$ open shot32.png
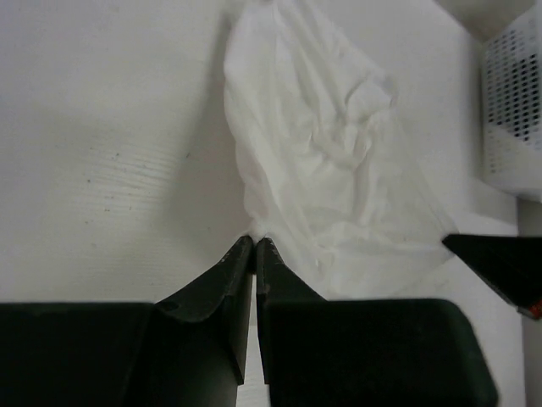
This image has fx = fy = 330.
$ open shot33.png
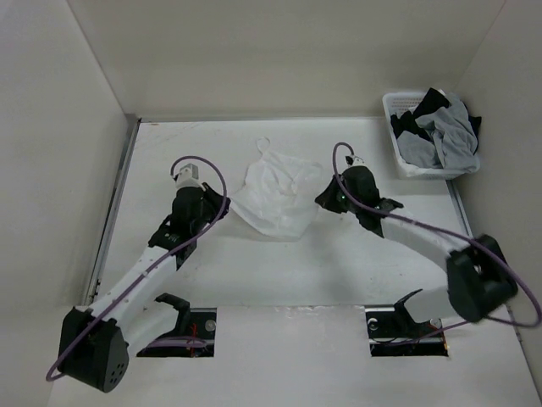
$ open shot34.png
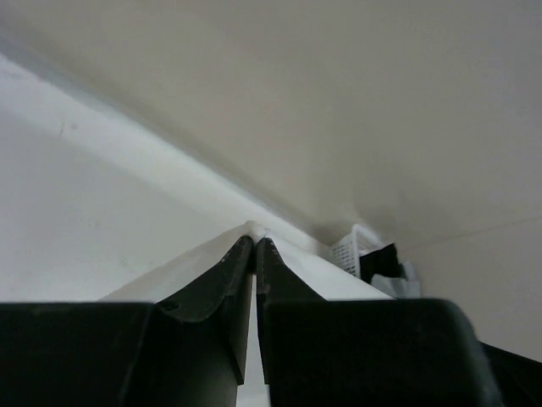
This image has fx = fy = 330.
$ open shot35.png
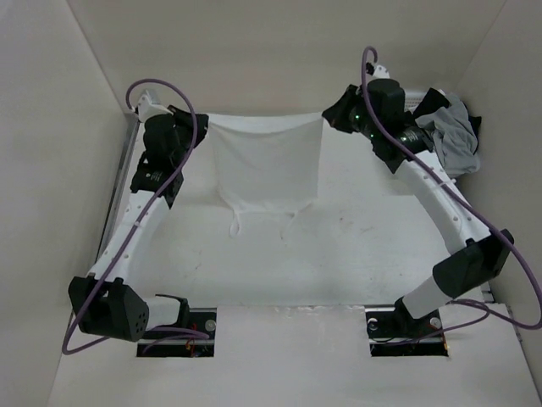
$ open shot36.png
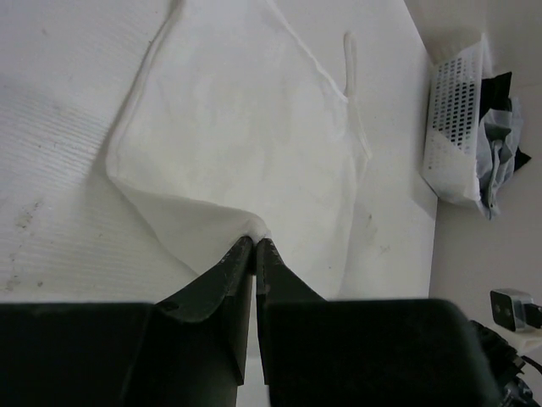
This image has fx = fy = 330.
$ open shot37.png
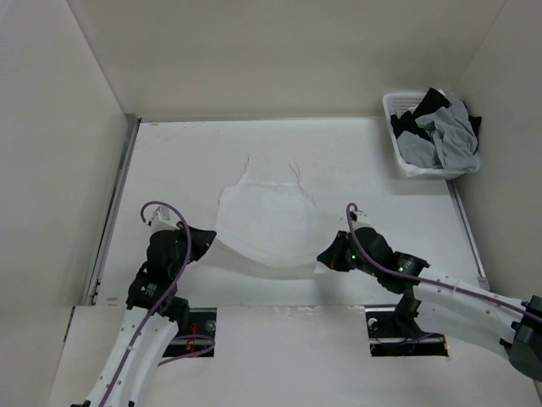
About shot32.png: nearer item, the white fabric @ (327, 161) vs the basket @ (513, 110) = The white fabric.
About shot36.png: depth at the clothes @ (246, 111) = 30.8 centimeters.
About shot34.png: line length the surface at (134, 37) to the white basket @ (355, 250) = 61.2 centimeters.
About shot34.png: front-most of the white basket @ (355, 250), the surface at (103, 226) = The surface at (103, 226).
